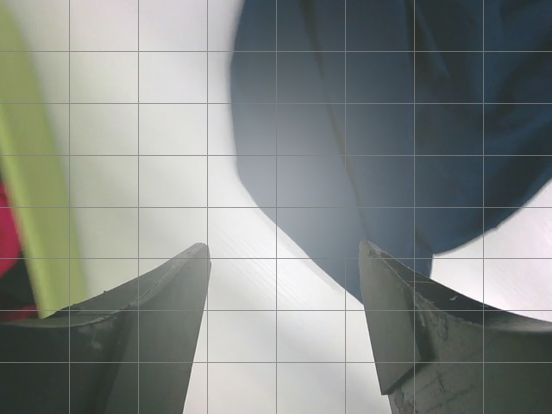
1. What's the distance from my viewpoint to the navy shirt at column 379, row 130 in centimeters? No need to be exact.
26
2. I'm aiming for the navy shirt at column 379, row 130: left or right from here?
right
